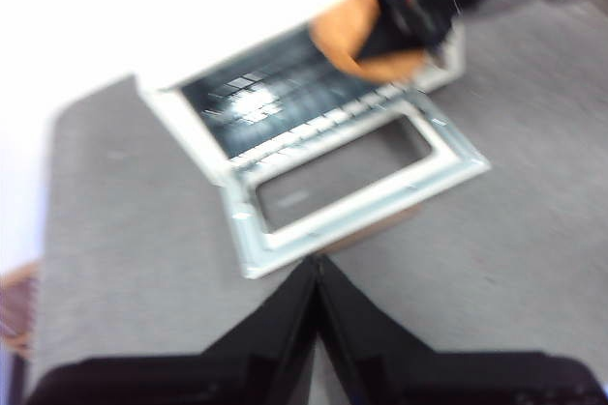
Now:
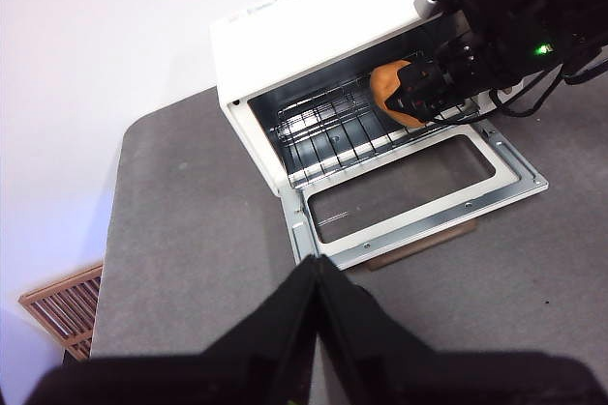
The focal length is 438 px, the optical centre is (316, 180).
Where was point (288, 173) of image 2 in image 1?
[230, 160]
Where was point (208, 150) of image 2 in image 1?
[144, 137]
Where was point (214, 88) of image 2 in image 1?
hidden
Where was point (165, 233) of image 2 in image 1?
[101, 230]
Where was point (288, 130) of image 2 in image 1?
[227, 114]
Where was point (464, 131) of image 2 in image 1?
[405, 111]
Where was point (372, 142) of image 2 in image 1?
[317, 126]
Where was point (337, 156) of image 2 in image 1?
[281, 140]
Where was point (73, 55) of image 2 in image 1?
out of view
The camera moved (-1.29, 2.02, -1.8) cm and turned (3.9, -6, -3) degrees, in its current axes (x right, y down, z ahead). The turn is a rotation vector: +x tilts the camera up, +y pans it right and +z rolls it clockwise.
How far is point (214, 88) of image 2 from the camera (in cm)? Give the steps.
Match in image 1: hidden, so can't triangulate
Estimated depth: about 92.2 cm
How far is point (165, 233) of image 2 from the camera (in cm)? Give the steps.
Match in image 1: (101, 230)
Lens distortion: small
Corrected for the turn = (101, 230) rotated by (-3.9, 6, 3) degrees = (151, 248)
Disparity in y = 248 - 233 = 15 px
Pixels from centre = 248 - 180 = 68 px
Depth = (focal length * move down - pixels from centre * move ahead) / disparity = (438 * 2.02 - 68 * (-1.8)) / 15 = (884.76 - (-122.4)) / 15 = 1007.16 / 15 = 67.1 cm
